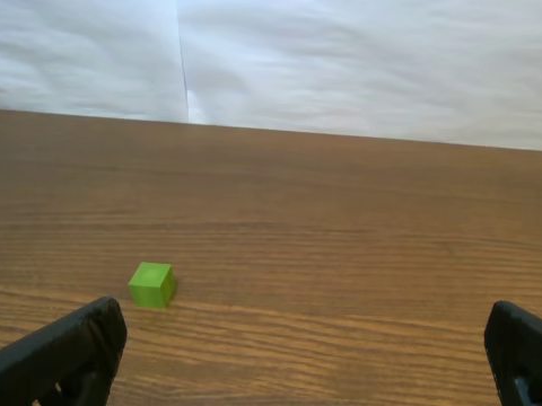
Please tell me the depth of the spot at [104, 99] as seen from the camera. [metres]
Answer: Roughly 0.659 metres
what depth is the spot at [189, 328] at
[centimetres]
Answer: Roughly 29.9 centimetres
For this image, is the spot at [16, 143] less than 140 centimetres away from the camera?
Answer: Yes
